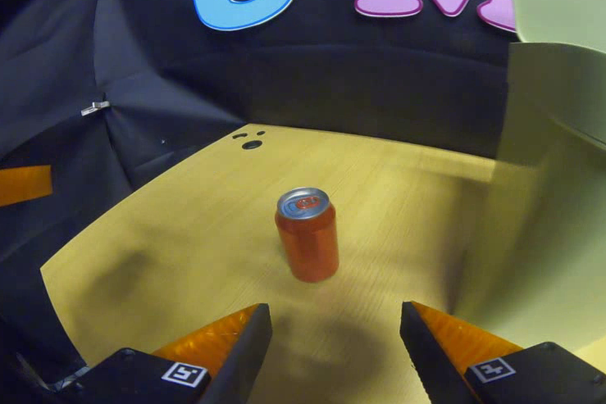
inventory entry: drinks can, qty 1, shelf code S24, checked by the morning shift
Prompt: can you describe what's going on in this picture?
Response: a red-orange can with a silver top stands on a light wooden table, with a gripper's two orange and black fingers reaching in from the bottom. a big pale greenish-yellow object fills the right side. dark fabric hangs behind the table, with parts of some blue and pink shapes at the top.

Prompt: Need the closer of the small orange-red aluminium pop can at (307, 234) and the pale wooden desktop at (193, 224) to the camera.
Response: Going with the small orange-red aluminium pop can.

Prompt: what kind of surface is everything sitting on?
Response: a light wooden tabletop

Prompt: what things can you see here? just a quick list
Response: a can, a table, gripper fingers, dark fabric, a big pale object, colourful shapes

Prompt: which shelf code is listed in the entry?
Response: S24

